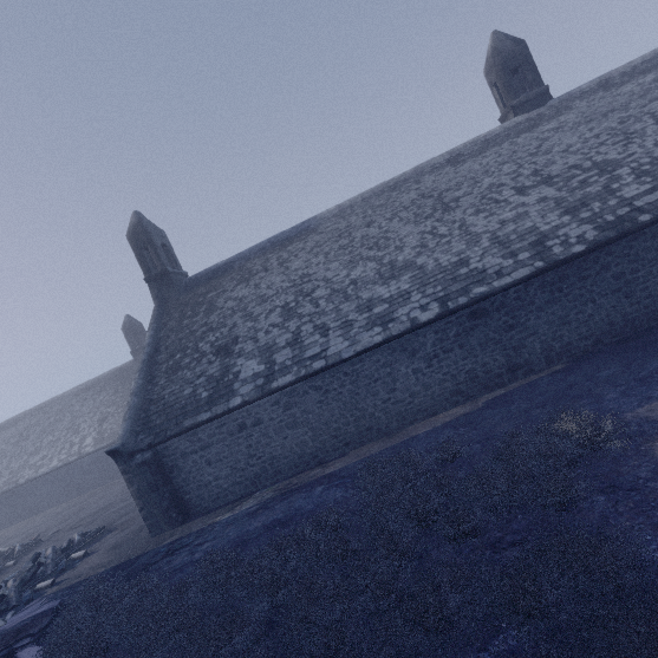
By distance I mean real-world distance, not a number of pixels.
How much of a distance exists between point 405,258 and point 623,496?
9984mm

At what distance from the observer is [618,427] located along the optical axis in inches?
266

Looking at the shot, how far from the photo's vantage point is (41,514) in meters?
30.7

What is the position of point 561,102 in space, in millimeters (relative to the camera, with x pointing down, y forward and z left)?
(-10093, 16597, -10381)

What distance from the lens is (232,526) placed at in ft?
34.6

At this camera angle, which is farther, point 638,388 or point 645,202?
point 645,202

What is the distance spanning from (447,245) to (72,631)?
47.2ft

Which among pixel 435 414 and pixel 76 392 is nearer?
pixel 435 414

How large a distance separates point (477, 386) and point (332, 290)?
6133 millimetres

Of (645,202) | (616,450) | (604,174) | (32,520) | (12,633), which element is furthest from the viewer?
(32,520)

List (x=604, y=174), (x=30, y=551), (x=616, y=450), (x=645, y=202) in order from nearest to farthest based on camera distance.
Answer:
(x=616, y=450)
(x=645, y=202)
(x=604, y=174)
(x=30, y=551)

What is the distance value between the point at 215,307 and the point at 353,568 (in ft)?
41.7

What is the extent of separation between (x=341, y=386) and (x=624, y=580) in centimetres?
882

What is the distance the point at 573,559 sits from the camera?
13.4ft

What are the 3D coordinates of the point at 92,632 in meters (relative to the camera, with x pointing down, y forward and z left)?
(5.89, 7.42, 4.57)

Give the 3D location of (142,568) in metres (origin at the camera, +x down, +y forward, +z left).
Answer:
(6.62, 10.54, 5.13)

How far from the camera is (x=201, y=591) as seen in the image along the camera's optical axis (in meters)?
7.51

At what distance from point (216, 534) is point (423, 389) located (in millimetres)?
7271

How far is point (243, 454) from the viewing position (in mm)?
12587

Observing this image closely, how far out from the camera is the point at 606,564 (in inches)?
159

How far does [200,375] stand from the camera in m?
14.0

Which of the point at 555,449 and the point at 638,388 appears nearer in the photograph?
the point at 555,449

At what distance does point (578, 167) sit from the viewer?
43.8 ft
